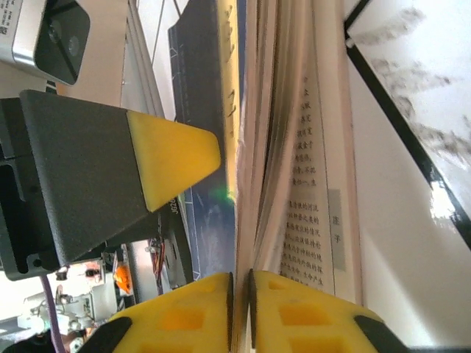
Q1. Find: distance between gripper tips and the printed pages at pixel 309,184. Tell me briefly.
A1. The gap is 2 in.

